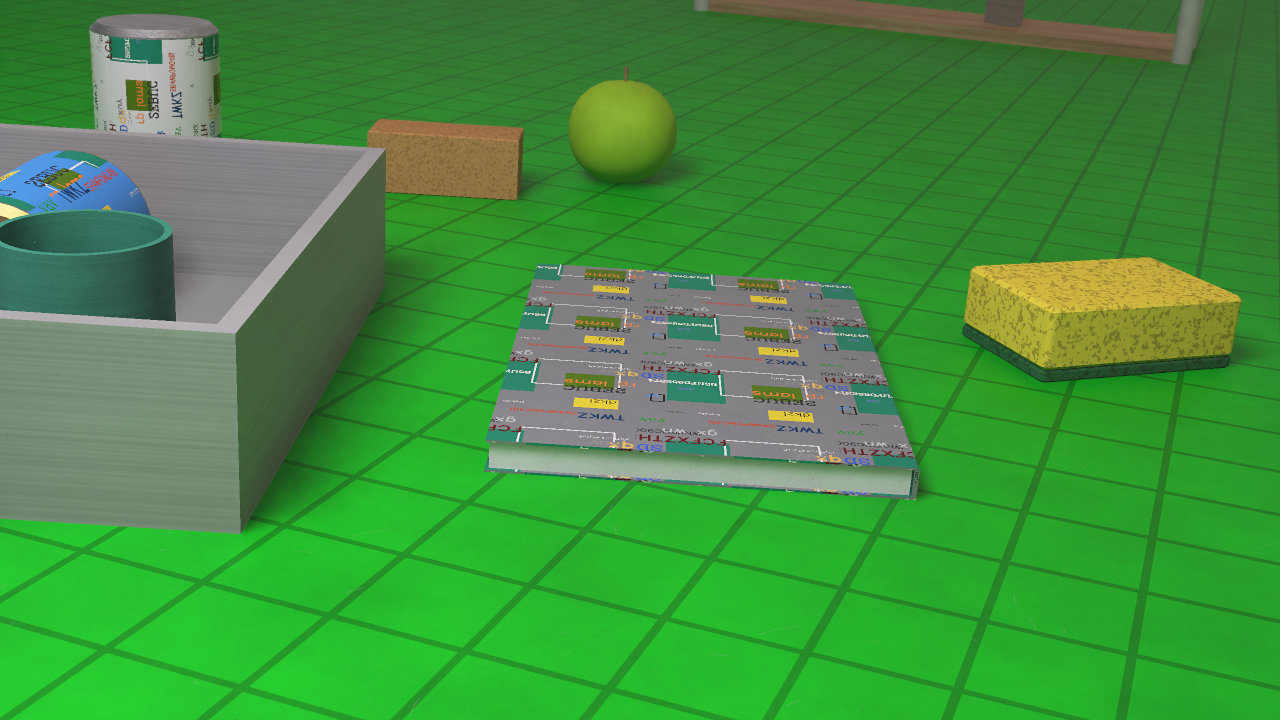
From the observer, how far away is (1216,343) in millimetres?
786

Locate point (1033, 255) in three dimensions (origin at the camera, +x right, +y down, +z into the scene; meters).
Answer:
(0.247, -0.066, 0.981)

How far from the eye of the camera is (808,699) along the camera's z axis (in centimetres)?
47.3

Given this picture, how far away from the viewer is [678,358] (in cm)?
71.5

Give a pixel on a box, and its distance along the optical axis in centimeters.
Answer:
[450,158], 101.9 centimeters

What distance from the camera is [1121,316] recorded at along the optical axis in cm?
75.8

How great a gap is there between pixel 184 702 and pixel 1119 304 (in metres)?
0.493

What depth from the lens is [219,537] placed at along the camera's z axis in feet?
1.802

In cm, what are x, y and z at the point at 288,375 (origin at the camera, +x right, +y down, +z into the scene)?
(-13.8, 0.6, 61.4)

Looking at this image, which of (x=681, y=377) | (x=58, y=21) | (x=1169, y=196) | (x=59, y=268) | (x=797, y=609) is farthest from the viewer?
(x=58, y=21)

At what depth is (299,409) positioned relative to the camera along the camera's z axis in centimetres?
63.8

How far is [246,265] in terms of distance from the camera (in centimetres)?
82.4

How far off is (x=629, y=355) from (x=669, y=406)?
0.064 metres

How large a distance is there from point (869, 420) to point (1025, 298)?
0.495 ft

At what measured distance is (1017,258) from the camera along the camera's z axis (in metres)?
0.971

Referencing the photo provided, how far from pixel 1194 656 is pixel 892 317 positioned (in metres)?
0.352

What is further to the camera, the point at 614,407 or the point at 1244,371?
the point at 1244,371

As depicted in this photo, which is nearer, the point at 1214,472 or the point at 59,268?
the point at 59,268
